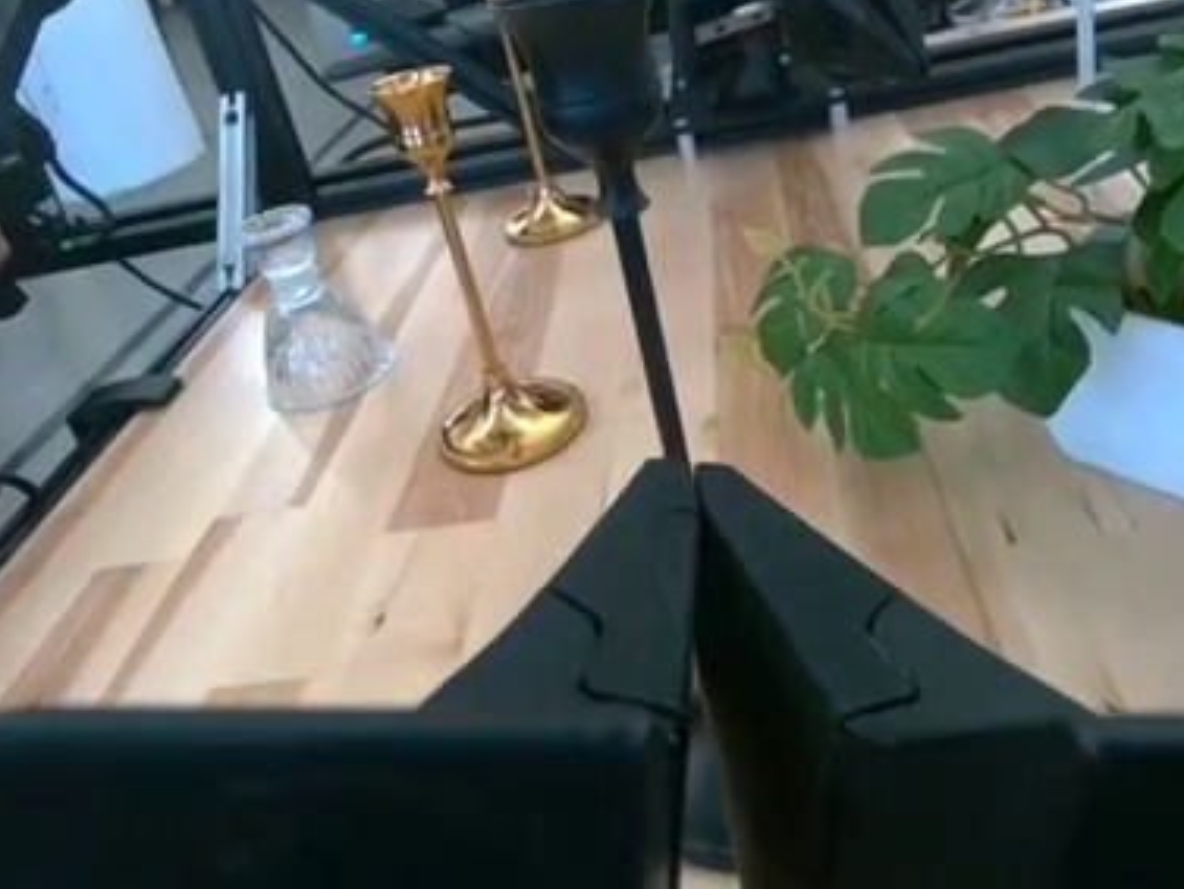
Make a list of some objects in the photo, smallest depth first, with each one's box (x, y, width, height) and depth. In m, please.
- gold candlestick holder: [371, 66, 216, 408], 0.435 m
- clear glass vase: [245, 204, 151, 208], 0.520 m

